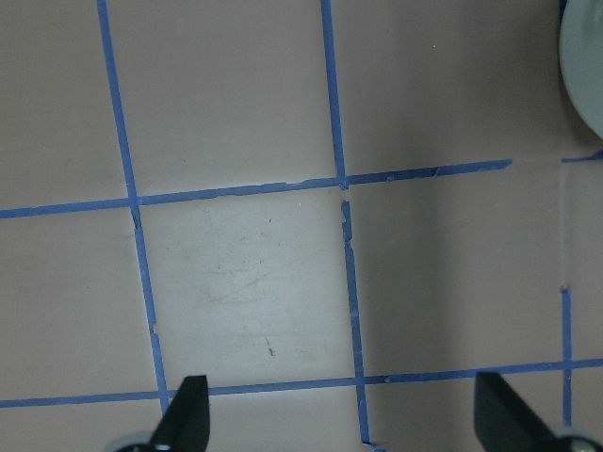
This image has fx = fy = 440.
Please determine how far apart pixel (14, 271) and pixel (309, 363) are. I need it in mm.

365 mm

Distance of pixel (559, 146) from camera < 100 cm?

Yes

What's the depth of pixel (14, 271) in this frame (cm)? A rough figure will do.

52 cm

